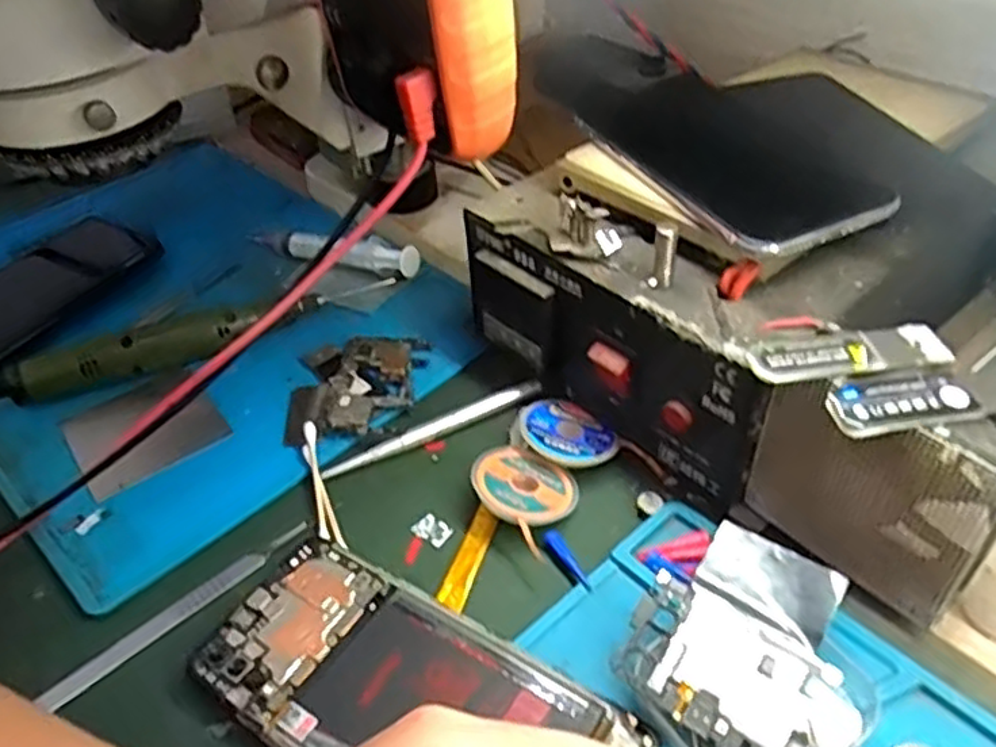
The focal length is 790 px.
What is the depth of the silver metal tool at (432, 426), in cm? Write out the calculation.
Edges: (321, 477), (540, 384)
Real size parallel to the image plane ≈ 11.3 cm
Apparent size = √((540 − 321)² + (477 − 384)²) = 238 px
Distance = focal length × real size ÷ apparent size = 790 × 11.3 ÷ 238 = 37.5 cm
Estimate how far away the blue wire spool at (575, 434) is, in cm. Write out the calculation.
Edges: (523, 407), (605, 462)
Real size parallel to the image plane ≈ 4.5 cm
Apparent size = √((605 − 523)² + (462 − 407)²) = 99 px
Distance = focal length × real size ÷ apparent size = 790 × 4.5 ÷ 99 = 35.9 cm
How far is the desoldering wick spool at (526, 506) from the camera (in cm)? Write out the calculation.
Edges: (486, 451), (560, 521)
Real size parallel to the image plane ≈ 4.3 cm
Apparent size = √((560 − 486)² + (521 − 451)²) = 102 px
Distance = focal length × real size ÷ apparent size = 790 × 4.3 ÷ 102 = 33.3 cm
